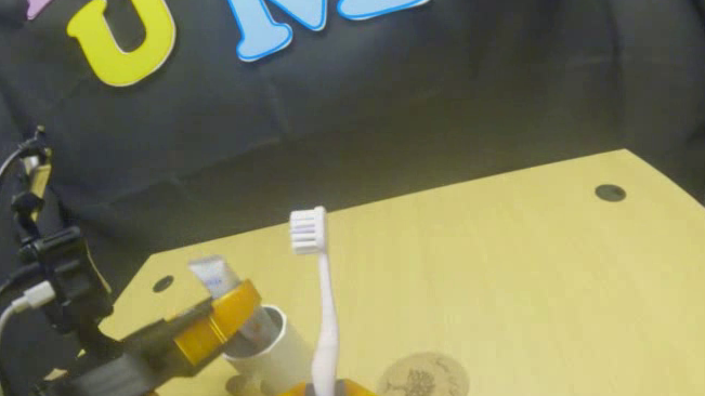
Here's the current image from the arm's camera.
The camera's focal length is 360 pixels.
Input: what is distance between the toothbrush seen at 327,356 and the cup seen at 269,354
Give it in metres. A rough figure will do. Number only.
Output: 0.16
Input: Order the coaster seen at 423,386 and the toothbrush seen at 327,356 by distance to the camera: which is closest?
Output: toothbrush
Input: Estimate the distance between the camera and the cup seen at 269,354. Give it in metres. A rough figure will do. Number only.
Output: 0.27
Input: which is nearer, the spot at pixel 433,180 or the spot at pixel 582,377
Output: spot at pixel 582,377
